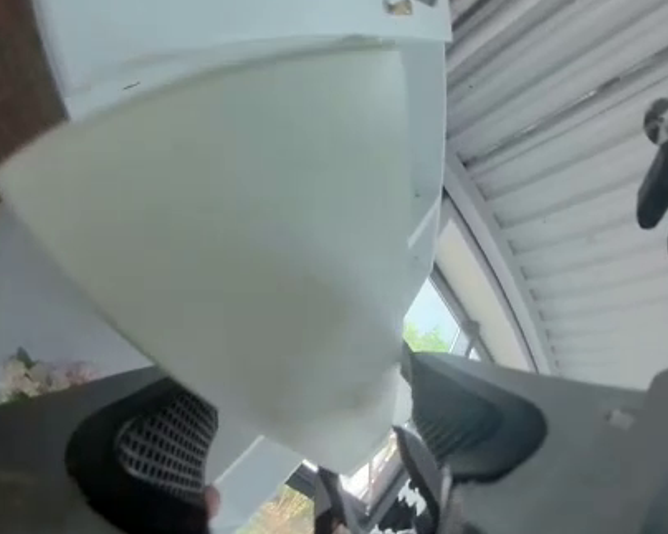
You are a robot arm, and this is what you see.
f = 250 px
### quick check: the surface at 90,331 or the surface at 412,338 closer to cam? Tell me briefly.
The surface at 90,331, it seems.

### Does the camera see the surface at 485,338 from a shorter distance than the surface at 422,255?
no

### Is the surface at 462,108 at less than 3 metres from the camera?
yes

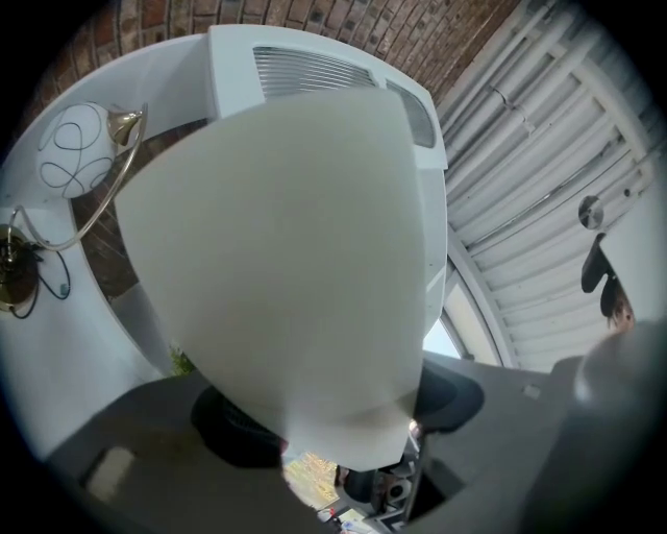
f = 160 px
### quick check: the surface at 440,196 or the surface at 480,253 closer to cam? Tell me briefly.
The surface at 440,196, it seems.

### Does the camera see the surface at 461,239 from a shorter distance than the surface at 430,329?
no

### Is the surface at 452,203 at less than 0.5 metres from the camera?
no

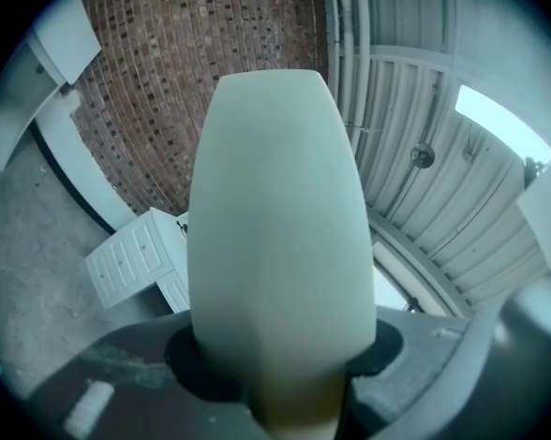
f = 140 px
### quick check: the surface at 340,107 or the surface at 165,304 closer to cam? Tell me briefly.
The surface at 165,304, it seems.

### Does the camera see the surface at 172,159 from a shorter distance than the surface at 388,232?
yes

### Is the surface at 385,277 at less than 3 metres from the camera?
yes

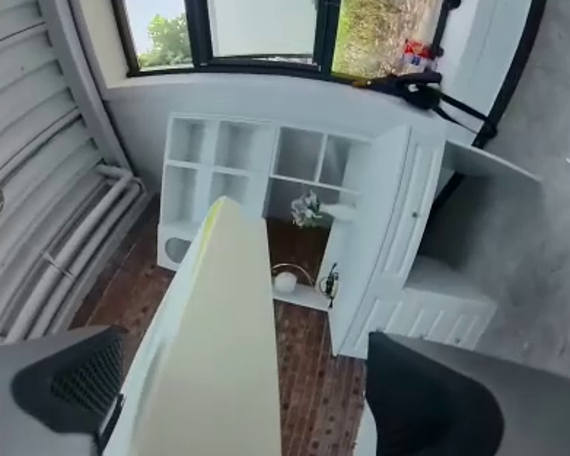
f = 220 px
### quick check: the surface at 152,126 or the surface at 327,388 closer to cam? Tell me briefly.
The surface at 327,388, it seems.

### Does the camera see the surface at 314,175 from a shorter distance than the surface at 312,201?
no

### Is the surface at 341,111 at less than 0.7 metres from the camera?
no

